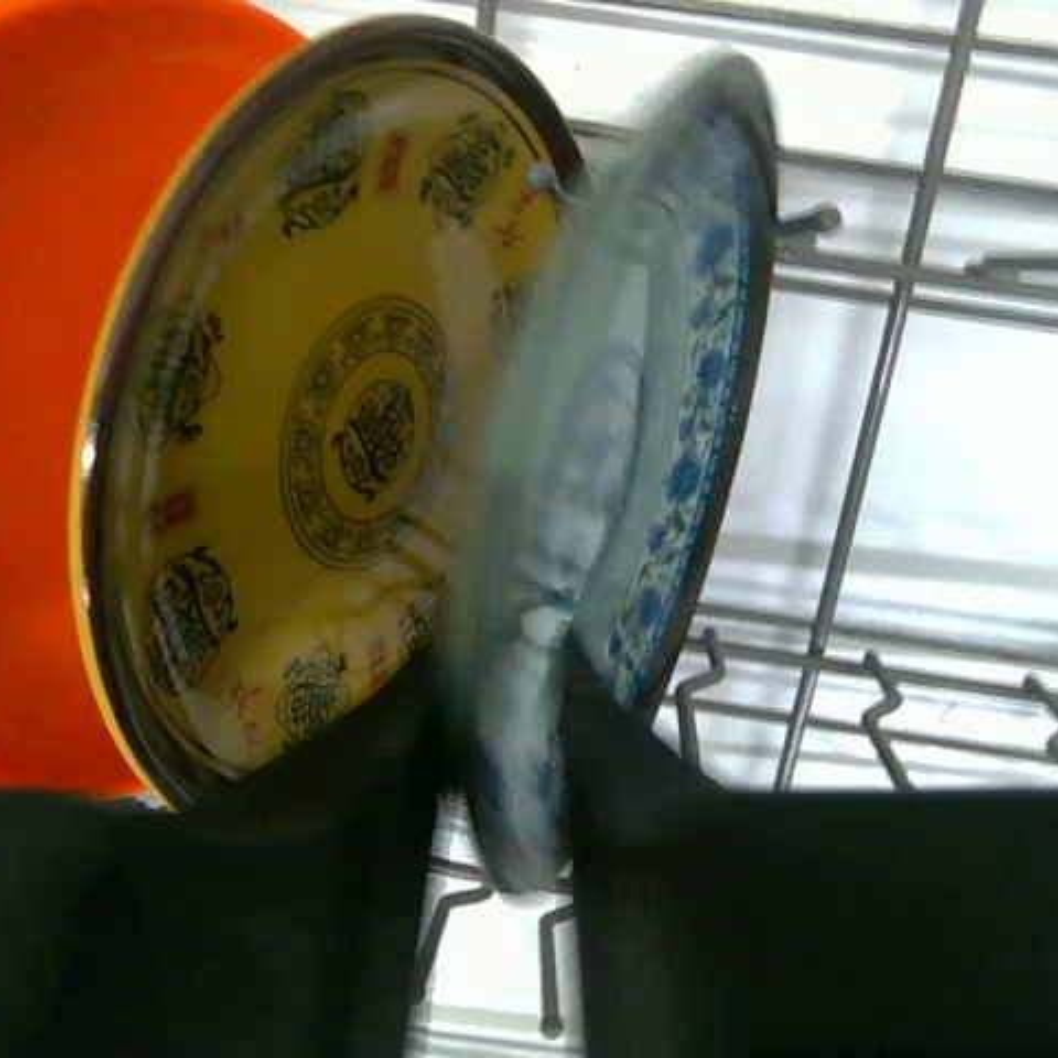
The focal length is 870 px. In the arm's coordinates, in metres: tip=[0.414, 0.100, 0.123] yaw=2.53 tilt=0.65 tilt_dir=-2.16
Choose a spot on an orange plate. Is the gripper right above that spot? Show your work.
Orange plate: pixel (5, 155)
Going straight down, the gripper lands at: (502, 633)
Gap right in the image: about -0.072 m
Gap up in the image: about 0.075 m
Image right, in the arm's axes = (cos(yaw), sin(yaw)) = (cos(2.53), sin(2.53)) = (-0.819, 0.574)
Image up, in the arm's axes = (-sin(yaw), cos(yaw)) = (-0.574, -0.819)
Move = gap right * image right + gap up * image up = -0.072 * (-0.819, 0.574) + 0.075 * (-0.574, -0.819) = (0.016, -0.103) m
New position = tip + move = (0.414, 0.100) + (0.016, -0.103) = (0.430, -0.003) m
Distance to move = sqrt(0.016^2 + (-0.103)^2) = 0.104 m
Lined up (within 0.02 m)? 0.104 >= 0.02, so no
